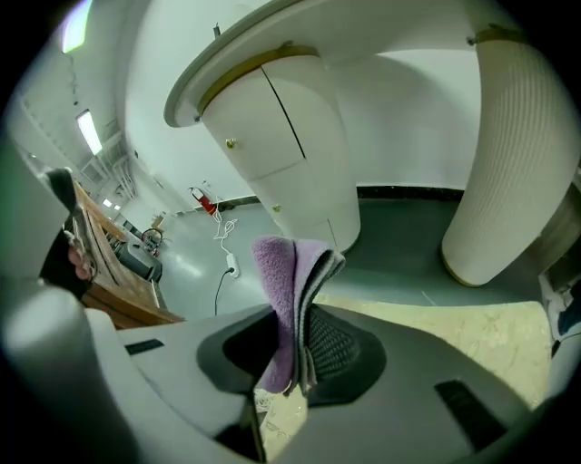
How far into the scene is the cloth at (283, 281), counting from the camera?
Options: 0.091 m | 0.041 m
0.091 m
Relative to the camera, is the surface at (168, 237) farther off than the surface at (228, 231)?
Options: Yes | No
Yes
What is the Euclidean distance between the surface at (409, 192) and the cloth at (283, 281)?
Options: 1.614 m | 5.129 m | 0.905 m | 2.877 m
0.905 m
